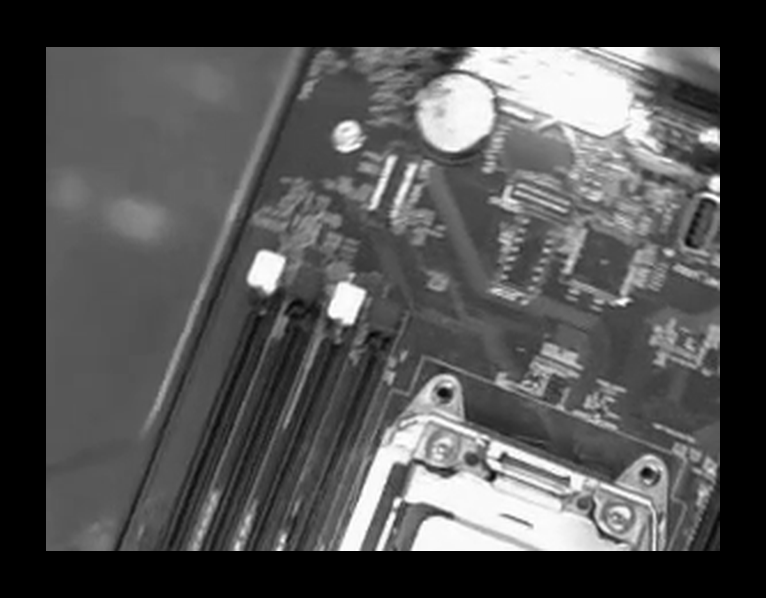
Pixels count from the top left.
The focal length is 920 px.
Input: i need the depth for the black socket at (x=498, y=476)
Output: It's roughly 221mm from the lens.
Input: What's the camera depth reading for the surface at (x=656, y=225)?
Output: It's 230mm away.
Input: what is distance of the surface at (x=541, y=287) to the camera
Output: The depth is 230mm.
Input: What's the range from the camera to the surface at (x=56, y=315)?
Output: 156mm from the camera.
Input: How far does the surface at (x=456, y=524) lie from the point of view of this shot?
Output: I'd estimate 220mm.
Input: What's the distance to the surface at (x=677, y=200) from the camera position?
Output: Maybe 229mm.
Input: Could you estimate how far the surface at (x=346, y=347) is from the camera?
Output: It's about 230mm away.
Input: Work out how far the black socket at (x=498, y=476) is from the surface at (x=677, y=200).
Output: Close to 83mm.
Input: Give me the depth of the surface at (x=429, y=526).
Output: Depth: 220mm.
